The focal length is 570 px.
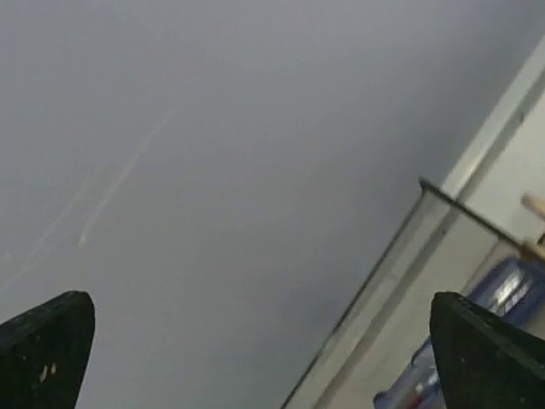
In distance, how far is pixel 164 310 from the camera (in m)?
0.240

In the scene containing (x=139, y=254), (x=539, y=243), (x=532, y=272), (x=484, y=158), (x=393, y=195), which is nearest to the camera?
(x=539, y=243)

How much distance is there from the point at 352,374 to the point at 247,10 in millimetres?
158

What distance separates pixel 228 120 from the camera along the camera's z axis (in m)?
0.211

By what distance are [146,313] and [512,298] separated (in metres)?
0.143

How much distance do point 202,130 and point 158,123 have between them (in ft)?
0.055

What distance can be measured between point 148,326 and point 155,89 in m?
0.102

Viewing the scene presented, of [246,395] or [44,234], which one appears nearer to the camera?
[44,234]

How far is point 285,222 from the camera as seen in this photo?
0.814 feet

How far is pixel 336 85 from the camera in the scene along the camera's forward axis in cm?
22.6

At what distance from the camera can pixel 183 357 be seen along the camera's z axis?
25.8 cm

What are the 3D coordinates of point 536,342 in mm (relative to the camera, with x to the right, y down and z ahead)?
(48, 25, 102)

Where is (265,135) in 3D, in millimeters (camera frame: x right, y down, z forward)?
(-3, -26, 222)

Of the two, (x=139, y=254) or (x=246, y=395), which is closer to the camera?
(x=139, y=254)

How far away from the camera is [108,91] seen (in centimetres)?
18.5

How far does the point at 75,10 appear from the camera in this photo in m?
0.169

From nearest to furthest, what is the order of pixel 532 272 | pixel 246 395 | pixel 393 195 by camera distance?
pixel 532 272
pixel 393 195
pixel 246 395

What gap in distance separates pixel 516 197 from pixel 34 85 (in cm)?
17.6

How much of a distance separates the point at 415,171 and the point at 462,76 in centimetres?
4.6

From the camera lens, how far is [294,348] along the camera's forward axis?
0.282m

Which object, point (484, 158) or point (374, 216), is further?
point (374, 216)

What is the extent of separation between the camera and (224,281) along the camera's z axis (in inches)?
9.74

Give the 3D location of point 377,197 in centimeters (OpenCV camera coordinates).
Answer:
(4.9, -0.3, 26.4)
